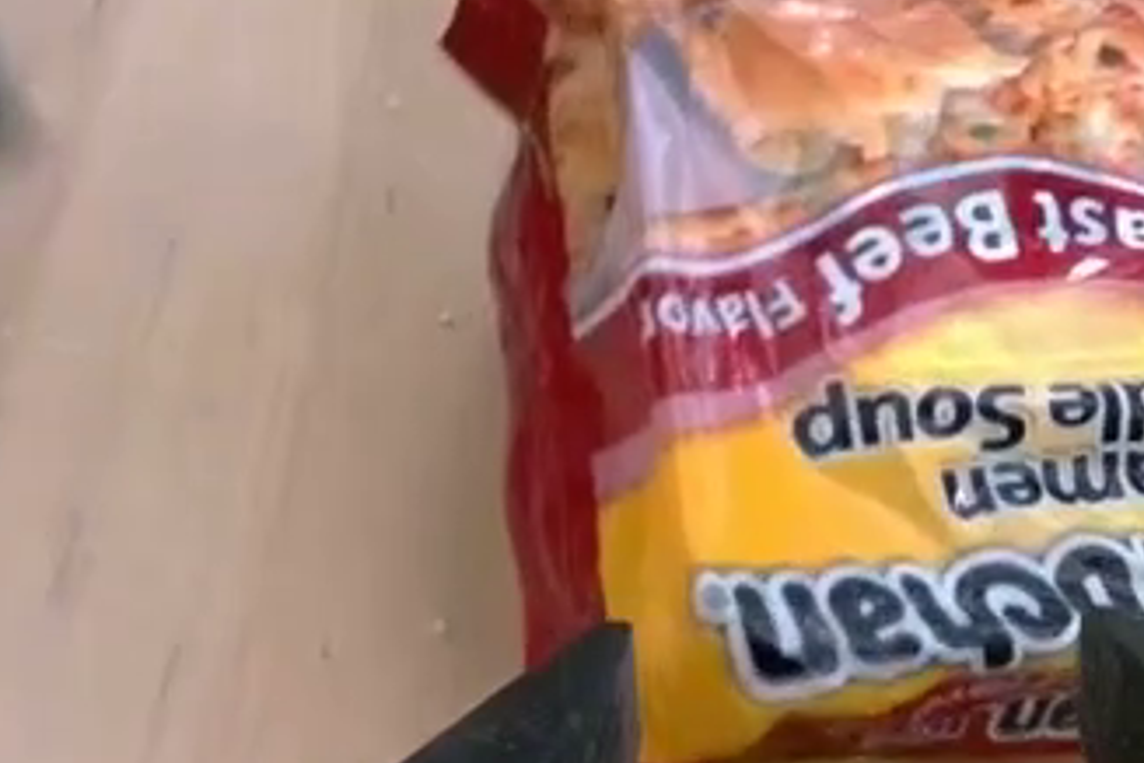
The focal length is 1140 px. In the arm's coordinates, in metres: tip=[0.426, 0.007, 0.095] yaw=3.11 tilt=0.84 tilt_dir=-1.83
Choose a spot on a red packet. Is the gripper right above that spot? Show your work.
Red packet: pixel (1030, 418)
Spot straight below the gripper: (837, 696)
Error right in the picture ≈ 0.023 m
Error up in the picture ≈ 0.033 m
Picture right, in the arm's axes = (cos(yaw), sin(yaw)) = (cos(3.11), sin(3.11)) = (-1.000, 0.032)
Picture up, in the arm's axes = (-sin(yaw), cos(yaw)) = (-0.032, -1.000)
Move = error right × picture right + error up × picture up = 0.023 × (-1.000, 0.032) + 0.033 × (-0.032, -1.000) = (-0.024, -0.032) m
Goal = tip + move = (0.426, 0.007) + (-0.024, -0.032) = (0.402, -0.025) m
Length of the move = √((-0.024)² + (-0.032)²) = 0.040 m
Lined up (within 0.02 m)? 0.040 ≥ 0.02, so no
